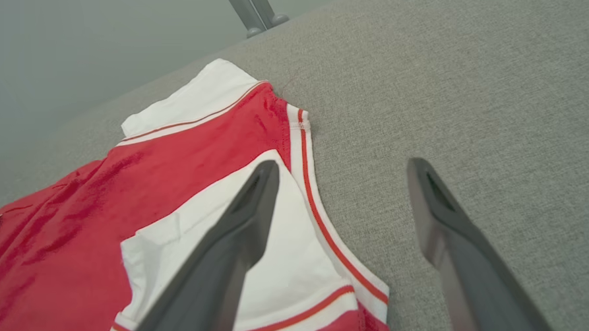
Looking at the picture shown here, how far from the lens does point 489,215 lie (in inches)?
6.52

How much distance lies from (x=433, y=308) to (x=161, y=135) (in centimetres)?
26.9

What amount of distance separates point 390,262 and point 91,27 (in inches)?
28.93

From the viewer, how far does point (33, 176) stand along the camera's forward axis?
1.363ft

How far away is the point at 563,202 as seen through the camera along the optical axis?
6.05 inches

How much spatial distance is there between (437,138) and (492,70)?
0.072 meters

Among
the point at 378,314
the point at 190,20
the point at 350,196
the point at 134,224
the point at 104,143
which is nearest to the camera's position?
the point at 378,314

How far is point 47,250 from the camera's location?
0.944 feet

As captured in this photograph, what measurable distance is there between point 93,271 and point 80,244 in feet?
0.124

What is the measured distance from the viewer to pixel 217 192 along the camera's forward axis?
0.246m

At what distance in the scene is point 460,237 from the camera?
7.4cm

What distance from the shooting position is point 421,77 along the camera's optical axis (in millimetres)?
237

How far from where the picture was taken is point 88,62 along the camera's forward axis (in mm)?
711

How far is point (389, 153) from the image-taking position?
0.211m

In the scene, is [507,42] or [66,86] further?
[66,86]

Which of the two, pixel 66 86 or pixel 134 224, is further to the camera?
pixel 66 86

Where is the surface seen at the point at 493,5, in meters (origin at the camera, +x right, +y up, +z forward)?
(0.173, 0.139, 0.254)

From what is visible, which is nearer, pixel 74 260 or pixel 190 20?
pixel 74 260

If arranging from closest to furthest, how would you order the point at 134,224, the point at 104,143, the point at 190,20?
the point at 134,224 < the point at 104,143 < the point at 190,20

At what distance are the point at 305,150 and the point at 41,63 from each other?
0.731 m

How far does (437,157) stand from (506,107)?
5.8 centimetres

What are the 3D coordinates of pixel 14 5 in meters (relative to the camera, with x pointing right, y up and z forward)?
(-0.509, 0.291, 0.604)

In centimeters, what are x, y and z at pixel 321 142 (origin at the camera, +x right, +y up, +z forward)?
(2.0, 1.7, 23.9)
